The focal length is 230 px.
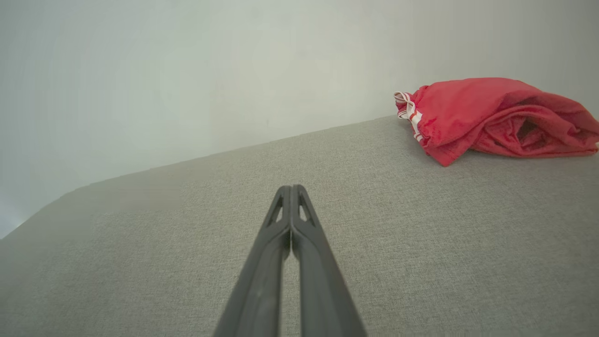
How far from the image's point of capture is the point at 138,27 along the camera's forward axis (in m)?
0.519

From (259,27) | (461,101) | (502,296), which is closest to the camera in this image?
(502,296)

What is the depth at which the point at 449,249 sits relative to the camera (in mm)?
188

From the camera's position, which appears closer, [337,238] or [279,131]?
[337,238]

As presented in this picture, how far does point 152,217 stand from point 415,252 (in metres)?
0.320

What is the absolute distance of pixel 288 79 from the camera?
569 mm

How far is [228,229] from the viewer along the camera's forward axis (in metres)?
0.262

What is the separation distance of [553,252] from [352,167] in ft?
0.669

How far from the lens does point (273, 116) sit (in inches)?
24.48

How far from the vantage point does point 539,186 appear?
217 millimetres

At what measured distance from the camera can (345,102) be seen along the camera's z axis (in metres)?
0.592

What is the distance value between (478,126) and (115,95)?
0.799 m

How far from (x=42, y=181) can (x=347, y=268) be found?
115.7cm

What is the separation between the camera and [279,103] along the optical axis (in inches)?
23.73

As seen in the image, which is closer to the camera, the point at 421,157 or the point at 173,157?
the point at 421,157

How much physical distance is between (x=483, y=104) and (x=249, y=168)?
31.2 centimetres

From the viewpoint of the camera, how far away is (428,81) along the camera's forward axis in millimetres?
553

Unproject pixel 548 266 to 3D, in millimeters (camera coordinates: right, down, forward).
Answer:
(184, 73, 159)

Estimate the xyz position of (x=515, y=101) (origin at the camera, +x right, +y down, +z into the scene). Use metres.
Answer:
(0.221, -0.067, 0.227)

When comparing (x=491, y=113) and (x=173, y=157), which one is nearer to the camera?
(x=491, y=113)

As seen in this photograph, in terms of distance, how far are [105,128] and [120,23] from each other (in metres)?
0.311

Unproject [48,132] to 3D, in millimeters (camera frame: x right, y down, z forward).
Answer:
(-786, -109, 690)

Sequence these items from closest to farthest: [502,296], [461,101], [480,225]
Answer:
[502,296]
[480,225]
[461,101]
